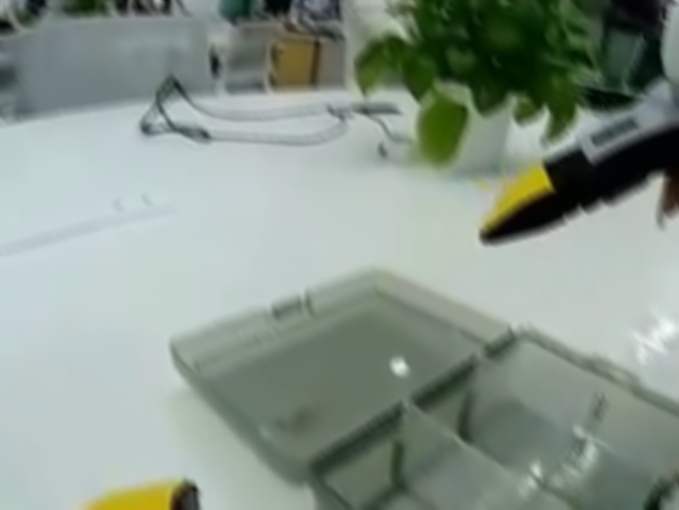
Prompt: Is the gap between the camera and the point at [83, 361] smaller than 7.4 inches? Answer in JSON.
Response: {"estimate": false}

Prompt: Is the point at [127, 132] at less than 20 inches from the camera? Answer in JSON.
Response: {"estimate": false}

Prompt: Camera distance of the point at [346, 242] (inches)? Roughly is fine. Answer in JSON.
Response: {"estimate_in": 18}

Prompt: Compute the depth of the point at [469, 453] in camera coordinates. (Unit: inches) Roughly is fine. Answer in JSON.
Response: {"estimate_in": 7}

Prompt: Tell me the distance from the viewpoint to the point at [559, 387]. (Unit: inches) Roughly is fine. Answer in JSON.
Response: {"estimate_in": 10}

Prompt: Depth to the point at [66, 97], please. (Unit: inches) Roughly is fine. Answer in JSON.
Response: {"estimate_in": 38}

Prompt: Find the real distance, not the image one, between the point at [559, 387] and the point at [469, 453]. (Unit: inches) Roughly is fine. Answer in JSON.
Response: {"estimate_in": 4}

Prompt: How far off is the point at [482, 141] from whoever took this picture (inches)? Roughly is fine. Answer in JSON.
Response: {"estimate_in": 27}

